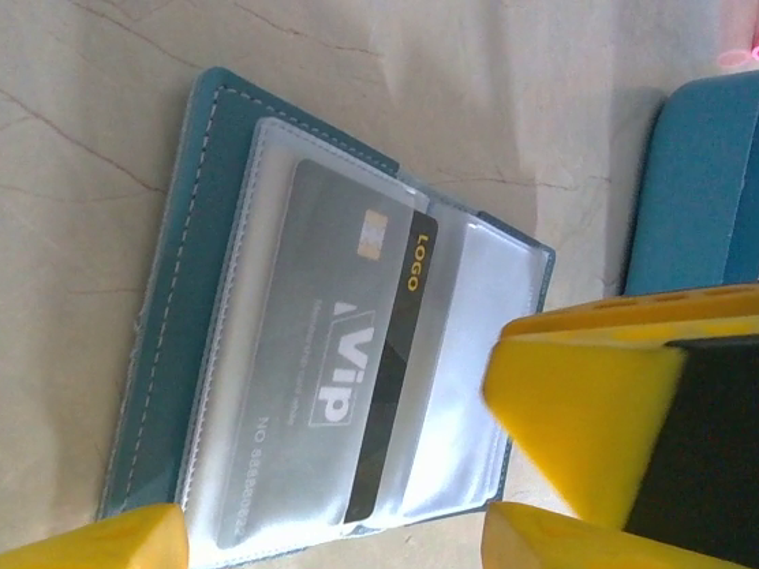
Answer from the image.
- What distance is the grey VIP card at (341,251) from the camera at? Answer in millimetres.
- Roughly 122 mm from the viewpoint.
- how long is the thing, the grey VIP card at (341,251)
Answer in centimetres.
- close to 8.1 cm
